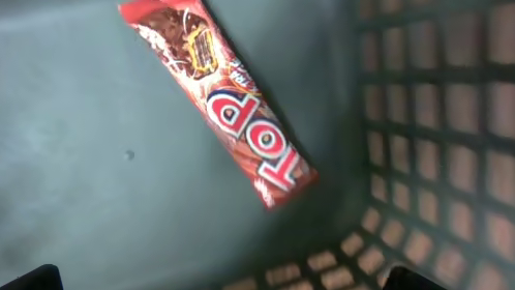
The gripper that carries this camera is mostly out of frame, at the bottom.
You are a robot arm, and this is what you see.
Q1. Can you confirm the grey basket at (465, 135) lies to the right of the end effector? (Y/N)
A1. Y

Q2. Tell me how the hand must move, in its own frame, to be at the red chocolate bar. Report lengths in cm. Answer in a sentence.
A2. The hand-frame displacement from the fingertips to the red chocolate bar is 0.3 cm to the right, 1.8 cm up and 16.0 cm forward.

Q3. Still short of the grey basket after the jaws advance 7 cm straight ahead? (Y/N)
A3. Y

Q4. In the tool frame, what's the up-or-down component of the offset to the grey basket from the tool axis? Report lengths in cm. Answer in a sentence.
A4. On the wrist cam picture, the grey basket is away from where the fingers aim, vertically, by 0.1 cm up.

